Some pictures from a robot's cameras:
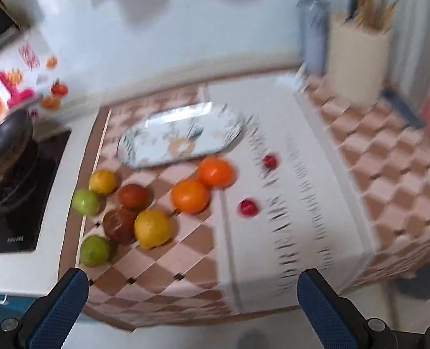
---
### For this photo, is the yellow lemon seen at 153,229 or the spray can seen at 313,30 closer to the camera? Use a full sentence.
Of the yellow lemon seen at 153,229 and the spray can seen at 313,30, nearest the camera position is the yellow lemon.

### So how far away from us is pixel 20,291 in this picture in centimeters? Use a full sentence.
From where the picture was taken, pixel 20,291 is about 37.7cm away.

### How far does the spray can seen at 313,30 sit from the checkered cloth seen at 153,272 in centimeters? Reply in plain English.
Straight-line distance, the checkered cloth seen at 153,272 to the spray can seen at 313,30: 64.3cm.

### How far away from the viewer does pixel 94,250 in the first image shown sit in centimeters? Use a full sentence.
The range from the camera to pixel 94,250 in the first image shown is 37.2cm.

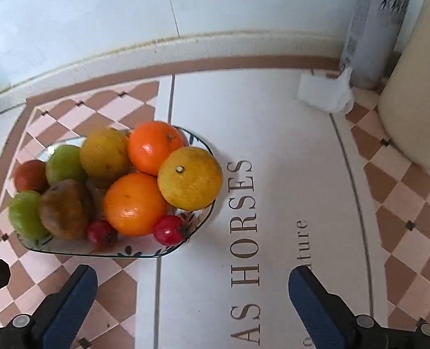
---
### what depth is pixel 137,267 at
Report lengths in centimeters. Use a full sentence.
Pixel 137,267 appears at a camera distance of 24.2cm.

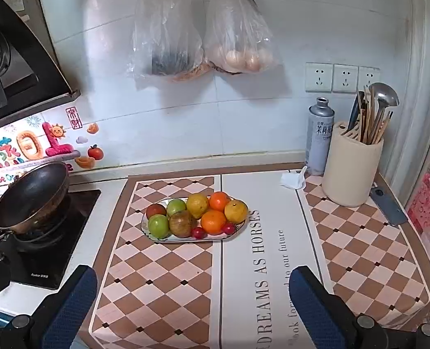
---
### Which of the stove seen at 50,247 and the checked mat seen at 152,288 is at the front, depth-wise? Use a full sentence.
Weighing the stove seen at 50,247 against the checked mat seen at 152,288 for camera distance, the nearer is the checked mat.

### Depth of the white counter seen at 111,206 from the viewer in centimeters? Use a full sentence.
From where the picture was taken, the white counter seen at 111,206 is about 75.3cm away.

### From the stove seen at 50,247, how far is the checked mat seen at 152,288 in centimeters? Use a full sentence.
Measured in 3D, the distance from the stove seen at 50,247 to the checked mat seen at 152,288 is 37.4cm.

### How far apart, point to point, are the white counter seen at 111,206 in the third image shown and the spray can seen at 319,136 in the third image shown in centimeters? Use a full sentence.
The estimated distance from the spray can seen at 319,136 in the third image shown to the white counter seen at 111,206 in the third image shown is 66.9cm.

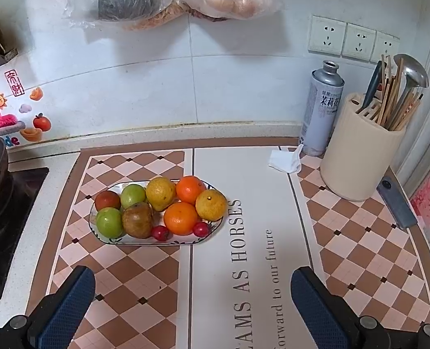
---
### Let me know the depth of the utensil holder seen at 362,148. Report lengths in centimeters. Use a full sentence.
From the viewpoint of this photo, the utensil holder seen at 362,148 is 43.5cm away.

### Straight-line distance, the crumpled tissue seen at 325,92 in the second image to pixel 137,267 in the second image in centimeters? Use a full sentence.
The vector from the crumpled tissue seen at 325,92 in the second image to pixel 137,267 in the second image has a length of 33.4cm.

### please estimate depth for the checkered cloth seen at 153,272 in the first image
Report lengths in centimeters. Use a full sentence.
The distance from the camera to the checkered cloth seen at 153,272 in the first image is 37.6cm.

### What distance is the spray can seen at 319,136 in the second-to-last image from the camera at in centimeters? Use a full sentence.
The z-distance from the camera to the spray can seen at 319,136 in the second-to-last image is 69.2cm.

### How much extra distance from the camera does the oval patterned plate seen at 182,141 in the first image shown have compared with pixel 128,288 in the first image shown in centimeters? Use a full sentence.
The distance from the camera to the oval patterned plate seen at 182,141 in the first image shown minus the distance to pixel 128,288 in the first image shown comes out to 17.7cm.

